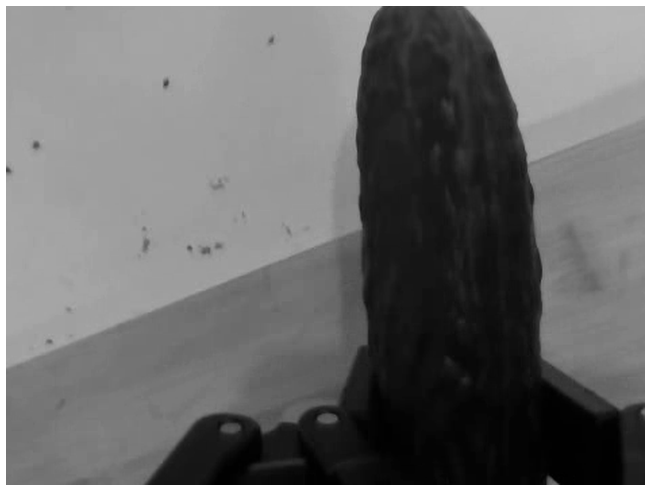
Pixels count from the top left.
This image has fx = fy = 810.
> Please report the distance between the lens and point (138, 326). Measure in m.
0.288 m
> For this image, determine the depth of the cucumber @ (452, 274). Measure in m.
0.141 m
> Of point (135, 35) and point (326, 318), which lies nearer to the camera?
point (326, 318)
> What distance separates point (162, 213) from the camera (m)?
0.306 m
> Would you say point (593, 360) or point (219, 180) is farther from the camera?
point (219, 180)
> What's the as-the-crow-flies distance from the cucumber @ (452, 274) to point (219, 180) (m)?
0.177 m
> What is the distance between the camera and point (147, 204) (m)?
0.308 m
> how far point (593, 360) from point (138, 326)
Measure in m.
0.152 m
